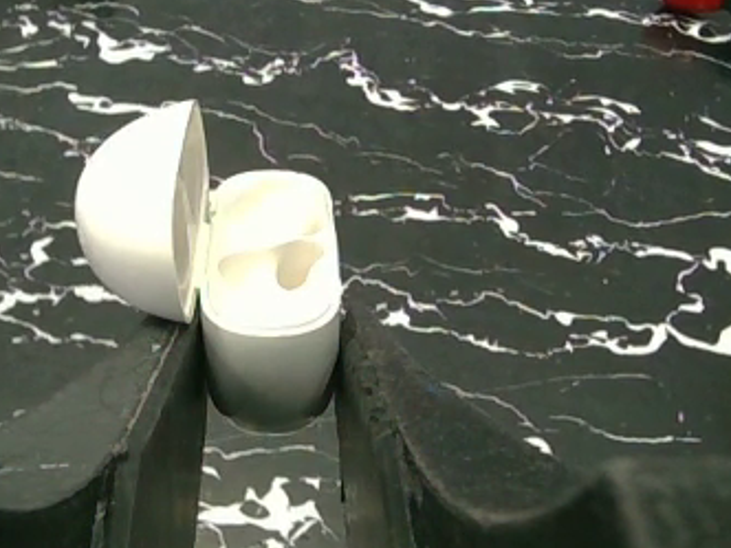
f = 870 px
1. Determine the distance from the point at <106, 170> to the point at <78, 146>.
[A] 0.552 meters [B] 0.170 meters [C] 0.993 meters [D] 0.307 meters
[D] 0.307 meters
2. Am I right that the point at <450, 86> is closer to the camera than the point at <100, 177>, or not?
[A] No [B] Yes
[A] No
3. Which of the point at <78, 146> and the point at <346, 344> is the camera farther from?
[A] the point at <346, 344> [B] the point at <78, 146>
[B] the point at <78, 146>
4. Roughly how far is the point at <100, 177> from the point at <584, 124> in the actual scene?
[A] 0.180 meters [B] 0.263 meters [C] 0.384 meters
[C] 0.384 meters
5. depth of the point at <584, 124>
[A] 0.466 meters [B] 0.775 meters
[A] 0.466 meters
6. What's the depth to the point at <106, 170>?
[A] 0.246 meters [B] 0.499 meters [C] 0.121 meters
[C] 0.121 meters
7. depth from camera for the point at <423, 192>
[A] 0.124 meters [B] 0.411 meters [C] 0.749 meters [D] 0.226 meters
[B] 0.411 meters
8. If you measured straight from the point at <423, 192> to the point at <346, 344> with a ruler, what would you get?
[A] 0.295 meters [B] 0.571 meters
[A] 0.295 meters
